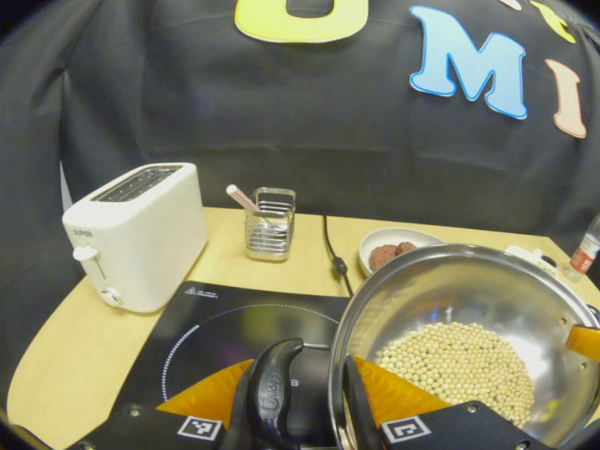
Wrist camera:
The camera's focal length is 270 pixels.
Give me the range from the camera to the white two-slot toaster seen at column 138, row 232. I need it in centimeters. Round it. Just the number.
28
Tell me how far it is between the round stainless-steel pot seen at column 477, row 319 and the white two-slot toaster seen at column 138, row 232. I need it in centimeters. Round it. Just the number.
40
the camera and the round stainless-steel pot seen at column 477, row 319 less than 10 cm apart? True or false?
False.
